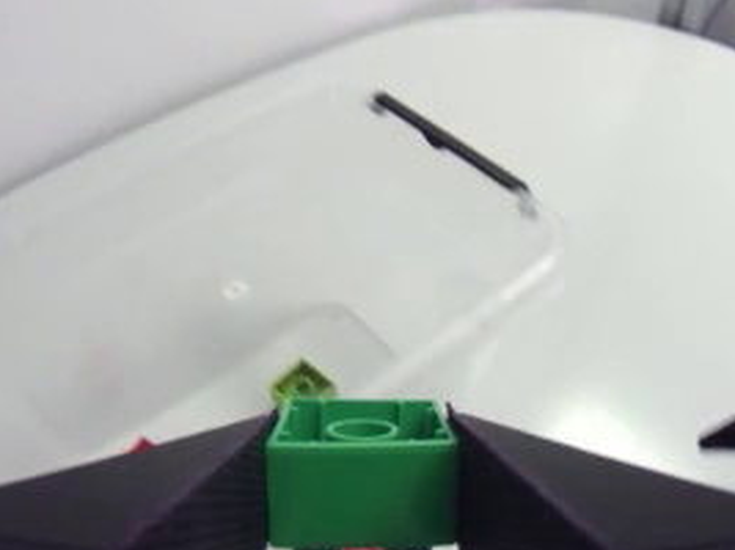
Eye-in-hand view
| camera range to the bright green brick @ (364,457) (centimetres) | 9.9 |
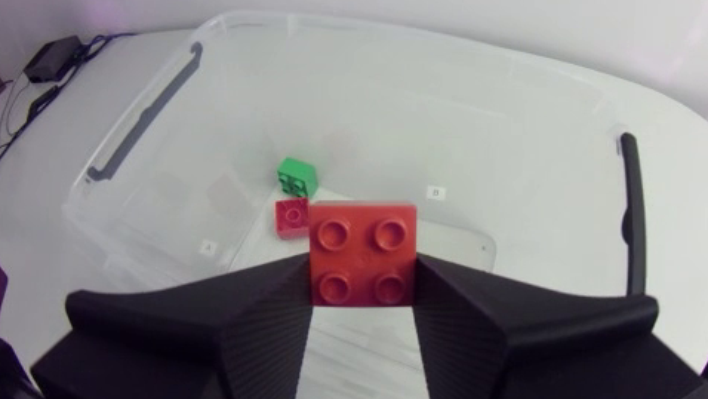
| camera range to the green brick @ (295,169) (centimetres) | 31.2 |
